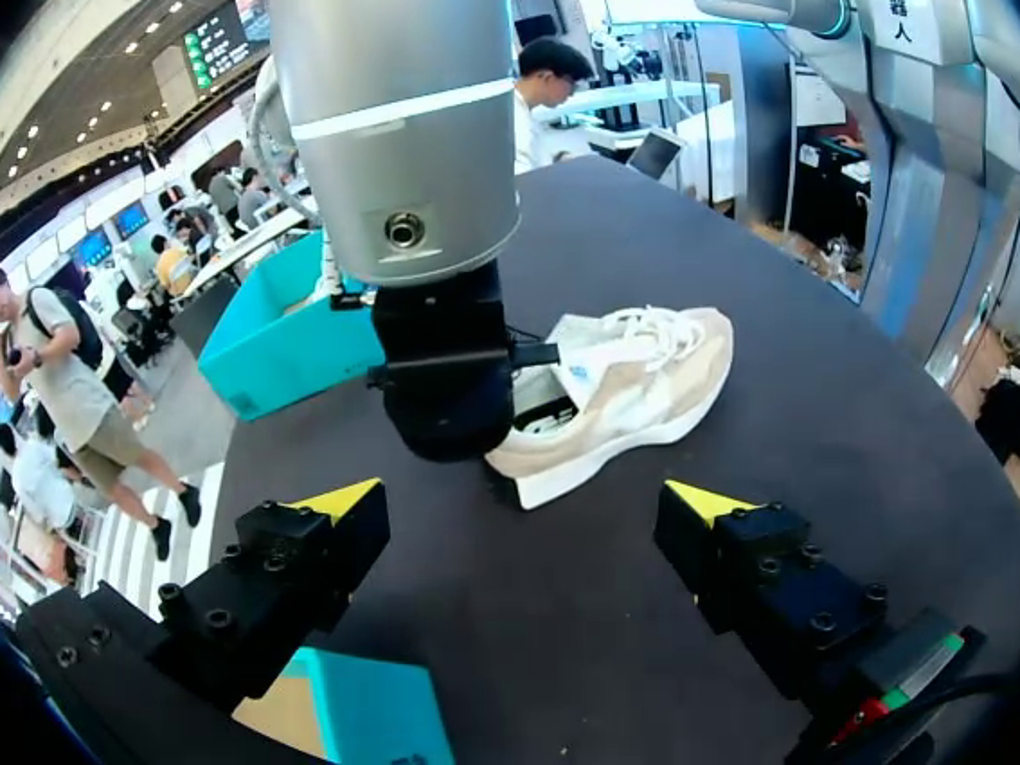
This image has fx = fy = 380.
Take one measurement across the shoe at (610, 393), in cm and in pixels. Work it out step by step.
Real size ≈ 12.7 cm
Edge pixels: (573, 316), (635, 446)
Size in pixels = √((635 − 573)² + (446 − 316)²) = 144 px
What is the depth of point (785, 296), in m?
0.442
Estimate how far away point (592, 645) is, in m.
0.222
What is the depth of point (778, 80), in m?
1.244
